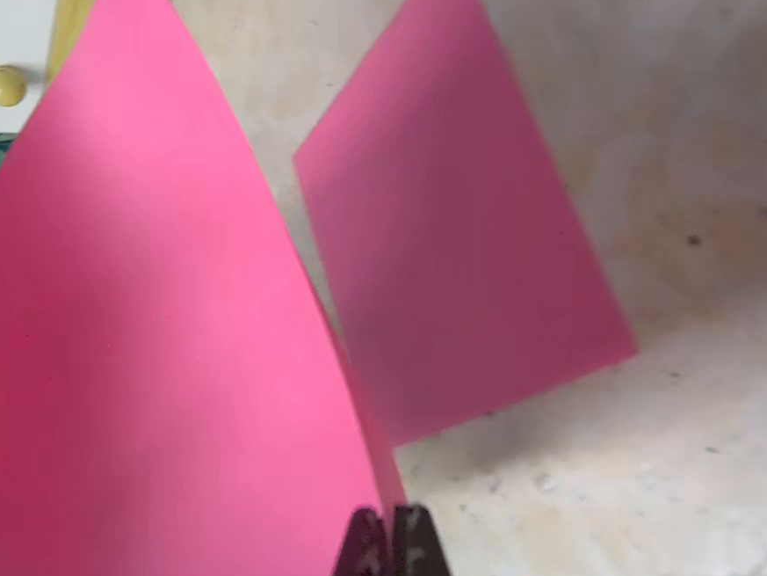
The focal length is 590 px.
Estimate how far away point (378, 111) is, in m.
0.25
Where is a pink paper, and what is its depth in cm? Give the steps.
Position in the image: (479, 312)
Edge pixels: (361, 61), (515, 402)
Size in pixels = √((515 - 361)² + (402 - 61)²) = 374 px
Actual size ≈ 14.3 cm
Distance = focal length × actual size / size in pixels = 590 × 14.3 / 374 = 22.6 cm
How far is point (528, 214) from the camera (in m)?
0.19
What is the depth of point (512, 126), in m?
0.19
